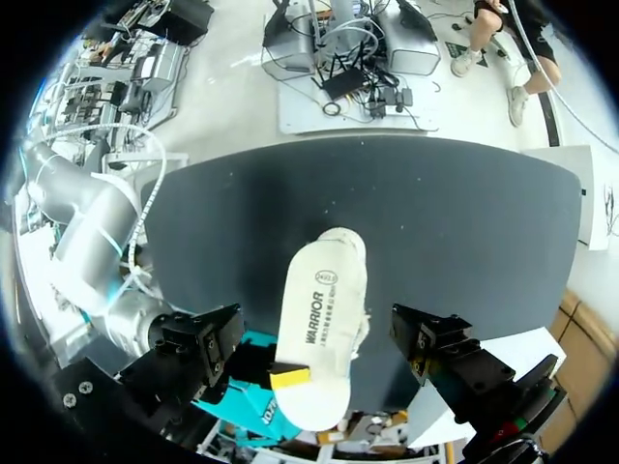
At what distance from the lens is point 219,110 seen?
1027 mm

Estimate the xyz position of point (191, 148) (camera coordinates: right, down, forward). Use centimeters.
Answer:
(-90.9, -65.2, 114.0)

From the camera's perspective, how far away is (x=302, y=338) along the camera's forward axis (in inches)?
6.54

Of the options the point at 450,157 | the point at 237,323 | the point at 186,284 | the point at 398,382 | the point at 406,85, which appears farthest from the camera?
the point at 406,85

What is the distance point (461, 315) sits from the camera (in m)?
0.301

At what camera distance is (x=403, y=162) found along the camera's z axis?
264 mm

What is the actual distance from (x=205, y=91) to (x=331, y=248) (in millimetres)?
1604

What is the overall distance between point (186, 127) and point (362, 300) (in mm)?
1654

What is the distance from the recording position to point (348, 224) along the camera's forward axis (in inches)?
12.12

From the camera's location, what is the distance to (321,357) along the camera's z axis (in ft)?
0.545

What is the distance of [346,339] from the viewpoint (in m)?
0.159

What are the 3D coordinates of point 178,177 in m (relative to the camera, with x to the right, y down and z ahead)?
(-0.312, -0.139, 0.361)

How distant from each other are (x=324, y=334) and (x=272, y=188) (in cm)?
24.2

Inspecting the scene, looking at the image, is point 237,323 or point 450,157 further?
point 450,157

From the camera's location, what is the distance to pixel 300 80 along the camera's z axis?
2.638ft

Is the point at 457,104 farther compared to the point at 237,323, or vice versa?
the point at 457,104

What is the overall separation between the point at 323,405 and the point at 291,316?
12.3cm
